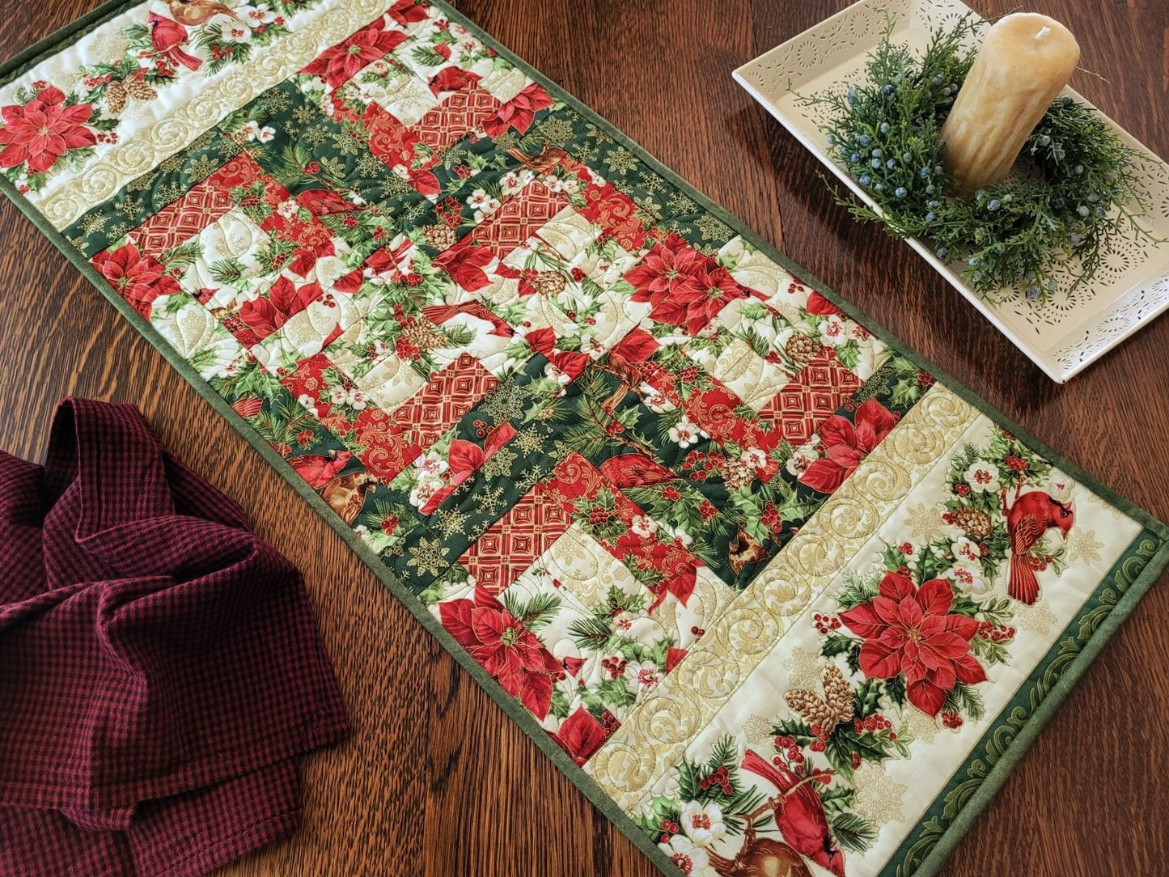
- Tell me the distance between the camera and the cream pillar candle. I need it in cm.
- Its depth is about 74.0 centimetres.
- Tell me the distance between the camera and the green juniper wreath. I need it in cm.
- Its depth is about 77.2 centimetres.
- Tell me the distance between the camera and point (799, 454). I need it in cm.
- Its depth is about 77.7 centimetres.
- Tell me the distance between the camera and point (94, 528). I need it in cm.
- Its depth is about 70.9 centimetres.
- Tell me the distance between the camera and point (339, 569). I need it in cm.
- Its depth is about 75.8 centimetres.
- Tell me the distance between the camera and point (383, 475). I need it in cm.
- Its depth is about 77.4 centimetres.
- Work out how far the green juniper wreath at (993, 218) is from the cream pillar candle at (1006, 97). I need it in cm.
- roughly 7.3 centimetres
